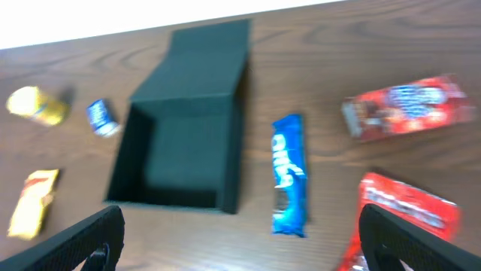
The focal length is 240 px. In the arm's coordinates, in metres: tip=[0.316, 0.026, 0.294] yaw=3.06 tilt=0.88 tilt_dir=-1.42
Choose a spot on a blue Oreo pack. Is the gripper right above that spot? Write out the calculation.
Blue Oreo pack: at (289, 217)
Going straight down, the gripper lands at: (292, 238)
Gap right in the image ≈ 0.001 m
Gap up in the image ≈ 0.025 m
Image right, in the arm's axes = (cos(yaw), sin(yaw)) = (cos(3.06), sin(3.06)) = (-0.997, 0.082)
Image up, in the arm's axes = (-sin(yaw), cos(yaw)) = (-0.082, -0.997)
Move = gap right × image right + gap up × image up = 0.001 × (-0.997, 0.082) + 0.025 × (-0.082, -0.997) = (-0.003, -0.025) m
Target = tip + move = (0.316, 0.026) + (-0.003, -0.025) = (0.313, 0.001) m
Length of the move = √((-0.003)² + (-0.025)²) = 0.025 m
Lined up (within 0.02 m)? 0.025 ≥ 0.02, so no
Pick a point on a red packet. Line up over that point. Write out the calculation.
Red packet: at (425, 105)
Going straight down, the gripper lands at: (292, 238)
Gap right in the image ≈ 0.199 m
Gap up in the image ≈ 0.169 m
Image right, in the arm's axes = (cos(yaw), sin(yaw)) = (cos(3.06), sin(3.06)) = (-0.997, 0.082)
Image up, in the arm's axes = (-sin(yaw), cos(yaw)) = (-0.082, -0.997)
Move = gap right × image right + gap up × image up = 0.199 × (-0.997, 0.082) + 0.169 × (-0.082, -0.997) = (-0.212, -0.152) m
Target = tip + move = (0.316, 0.026) + (-0.212, -0.152) = (0.104, -0.126) m
Length of the move = √((-0.212)² + (-0.152)²) = 0.261 m
Lined up already (within 0.02 m)? 0.261 ≥ 0.02, so no
